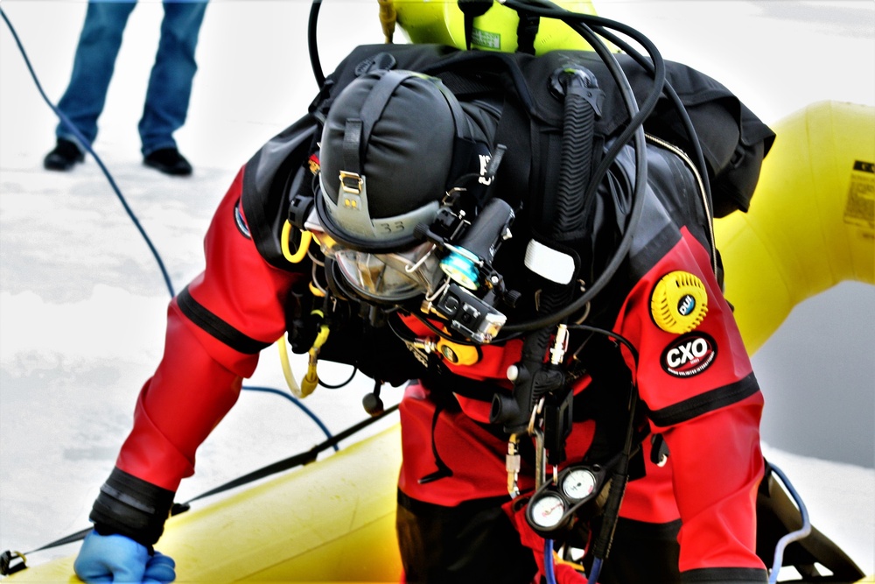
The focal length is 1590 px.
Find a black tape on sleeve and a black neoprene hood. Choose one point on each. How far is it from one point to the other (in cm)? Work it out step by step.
Black tape on sleeve: pixel (218, 326), depth ≈ 232.2 cm
Black neoprene hood: pixel (392, 144), depth ≈ 189.9 cm
Difference in the image plane ≈ 34.9 cm
Depth difference = 232.2 - 189.9 = 42.3 cm
Distance = √(difference in the image plane² + depth difference²) = √(34.9² + 42.3²) = 54.8 cm
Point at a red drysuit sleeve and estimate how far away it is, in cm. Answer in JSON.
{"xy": [696, 421], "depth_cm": 205.0}
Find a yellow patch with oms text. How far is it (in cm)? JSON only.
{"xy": [679, 302], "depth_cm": 201.9}
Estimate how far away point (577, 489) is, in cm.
216.3
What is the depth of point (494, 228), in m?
1.924
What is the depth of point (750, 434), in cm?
206.4
